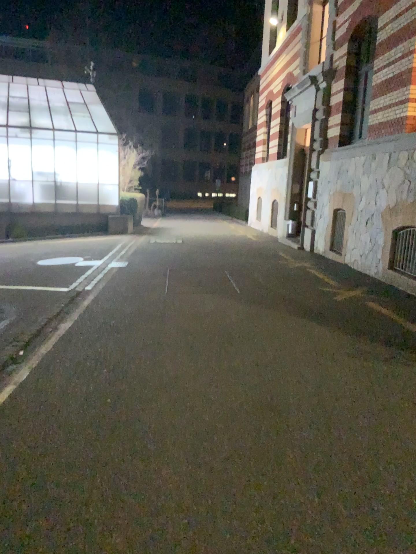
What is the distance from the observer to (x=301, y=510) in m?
2.21

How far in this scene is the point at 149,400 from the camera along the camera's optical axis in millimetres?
3365

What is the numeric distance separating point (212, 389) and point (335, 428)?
98 cm

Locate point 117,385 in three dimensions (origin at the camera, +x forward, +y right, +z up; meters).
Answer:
(3.62, -0.70, -0.89)

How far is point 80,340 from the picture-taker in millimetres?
4684

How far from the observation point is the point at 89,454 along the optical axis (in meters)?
2.65

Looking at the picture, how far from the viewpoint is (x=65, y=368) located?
397 centimetres

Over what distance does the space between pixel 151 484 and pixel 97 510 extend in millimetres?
306

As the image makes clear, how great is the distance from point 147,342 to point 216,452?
2.09 metres

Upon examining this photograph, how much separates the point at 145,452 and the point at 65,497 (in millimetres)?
536

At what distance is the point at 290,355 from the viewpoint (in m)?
4.33

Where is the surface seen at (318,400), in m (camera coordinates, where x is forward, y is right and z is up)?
(3.40, 0.82, -0.95)

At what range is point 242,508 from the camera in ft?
7.27

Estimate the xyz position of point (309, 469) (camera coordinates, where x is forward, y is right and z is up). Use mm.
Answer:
(2539, 563, -1090)

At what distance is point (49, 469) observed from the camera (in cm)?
250

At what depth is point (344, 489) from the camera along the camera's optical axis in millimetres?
2375
